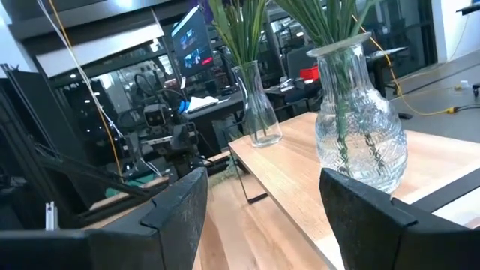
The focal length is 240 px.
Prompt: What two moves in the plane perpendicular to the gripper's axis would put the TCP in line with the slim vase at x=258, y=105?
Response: Right 0.012 m, then down 0.043 m.

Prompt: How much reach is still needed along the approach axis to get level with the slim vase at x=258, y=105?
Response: Around 0.307 m.

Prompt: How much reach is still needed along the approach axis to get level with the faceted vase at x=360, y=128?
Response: Around 0.089 m.

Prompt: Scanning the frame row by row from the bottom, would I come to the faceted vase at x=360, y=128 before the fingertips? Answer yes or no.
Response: No.

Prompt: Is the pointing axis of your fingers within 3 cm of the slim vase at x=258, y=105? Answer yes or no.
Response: No.

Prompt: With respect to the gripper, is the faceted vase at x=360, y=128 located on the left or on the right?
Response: Right.

